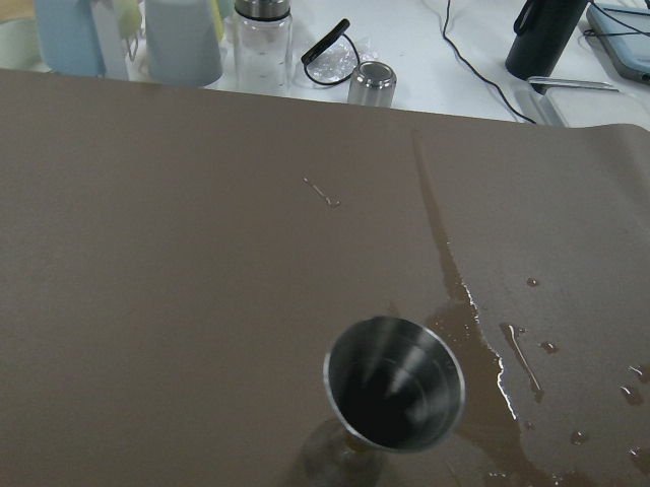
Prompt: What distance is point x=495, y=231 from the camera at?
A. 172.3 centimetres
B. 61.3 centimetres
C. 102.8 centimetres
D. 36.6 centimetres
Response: D

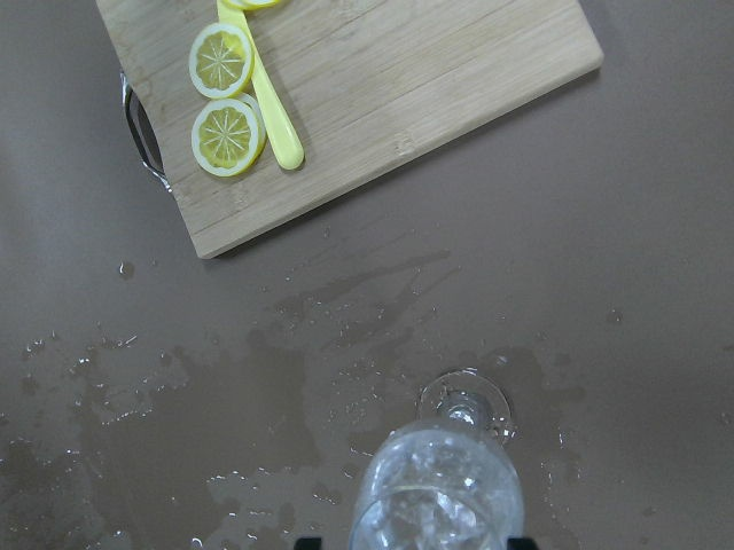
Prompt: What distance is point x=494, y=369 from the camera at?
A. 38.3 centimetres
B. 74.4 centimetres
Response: A

